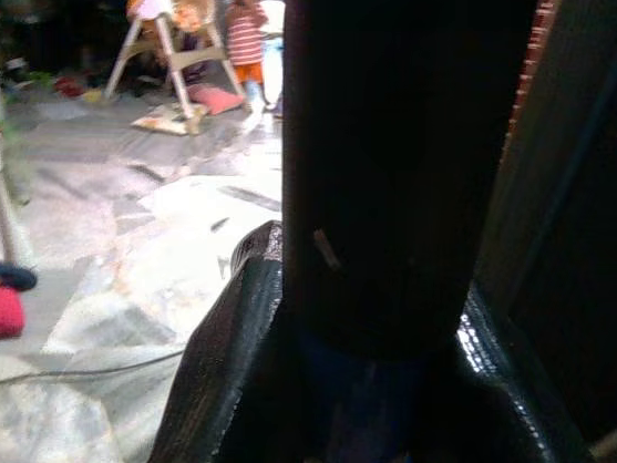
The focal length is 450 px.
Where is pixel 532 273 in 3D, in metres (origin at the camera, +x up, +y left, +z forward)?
(-0.072, -0.387, 0.776)

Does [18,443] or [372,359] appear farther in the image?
[18,443]

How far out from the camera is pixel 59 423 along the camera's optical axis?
93.2 cm

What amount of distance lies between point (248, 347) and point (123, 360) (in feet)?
3.730

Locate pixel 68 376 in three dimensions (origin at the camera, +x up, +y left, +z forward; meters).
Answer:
(-0.324, 0.539, 1.024)

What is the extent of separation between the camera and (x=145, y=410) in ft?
3.187

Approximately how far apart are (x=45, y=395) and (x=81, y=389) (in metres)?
0.068

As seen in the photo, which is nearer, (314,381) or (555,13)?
(314,381)

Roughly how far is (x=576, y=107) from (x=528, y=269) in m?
0.283

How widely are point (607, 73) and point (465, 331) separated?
0.690 metres

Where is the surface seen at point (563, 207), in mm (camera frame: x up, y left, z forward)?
(38, -404, 708)

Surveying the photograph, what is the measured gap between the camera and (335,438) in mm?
68

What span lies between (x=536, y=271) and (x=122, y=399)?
87.6 centimetres

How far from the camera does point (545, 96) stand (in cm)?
60.9

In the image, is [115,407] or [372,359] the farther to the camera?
[115,407]

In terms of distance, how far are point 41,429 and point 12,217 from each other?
57.8 cm

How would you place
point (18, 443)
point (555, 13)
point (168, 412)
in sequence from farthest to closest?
point (18, 443) > point (555, 13) > point (168, 412)

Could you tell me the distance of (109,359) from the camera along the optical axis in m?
1.071

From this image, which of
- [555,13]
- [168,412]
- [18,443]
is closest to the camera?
[168,412]

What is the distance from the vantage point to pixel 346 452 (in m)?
0.069

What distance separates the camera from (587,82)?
0.599 meters

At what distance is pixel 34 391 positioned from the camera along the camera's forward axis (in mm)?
986

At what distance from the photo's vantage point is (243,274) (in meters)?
0.071
